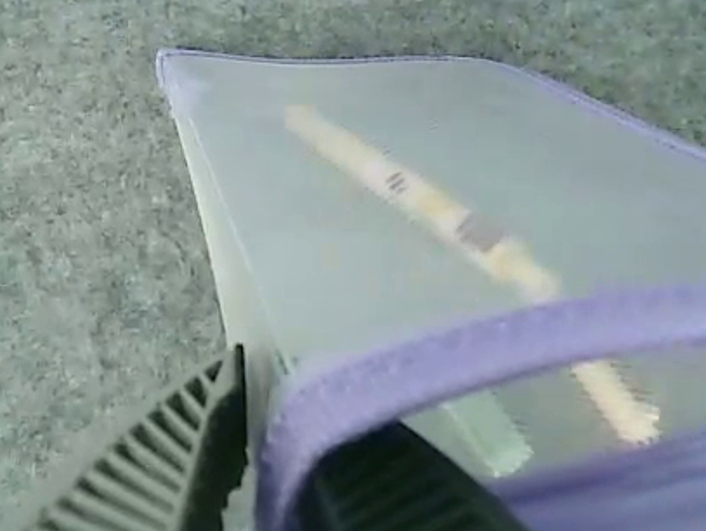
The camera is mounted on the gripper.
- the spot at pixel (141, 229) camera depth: 28 cm
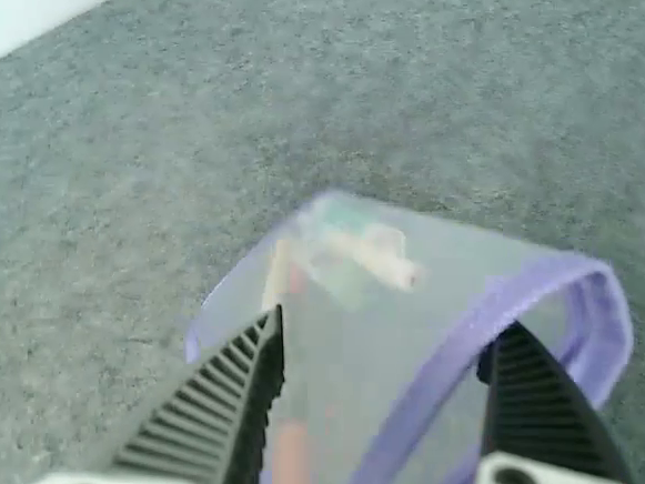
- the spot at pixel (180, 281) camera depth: 31 cm
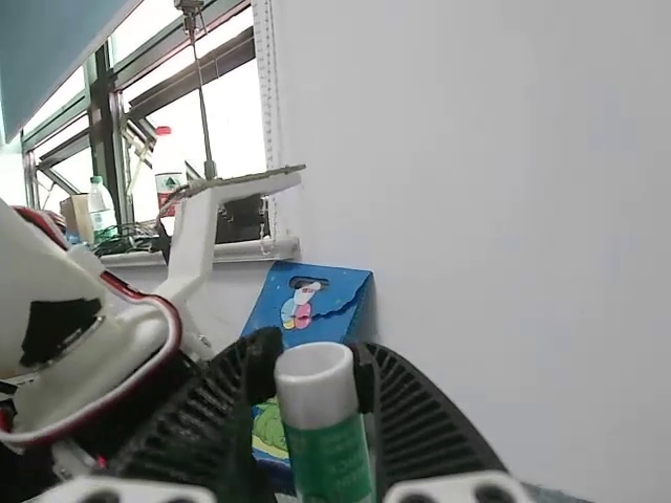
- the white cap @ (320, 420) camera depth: 11 cm
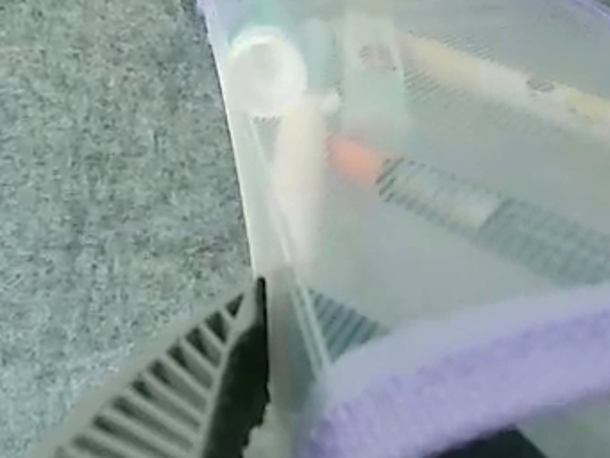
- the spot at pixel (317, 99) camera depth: 24 cm
